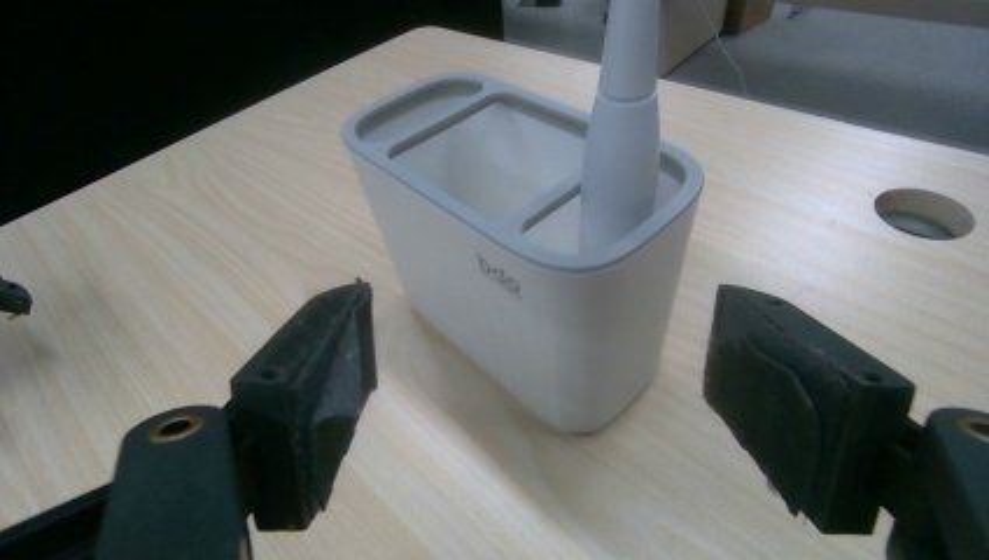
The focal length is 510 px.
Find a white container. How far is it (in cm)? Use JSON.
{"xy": [465, 145], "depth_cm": 24.6}
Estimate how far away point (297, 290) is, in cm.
31.9
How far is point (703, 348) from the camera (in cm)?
25.7
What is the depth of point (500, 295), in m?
0.182
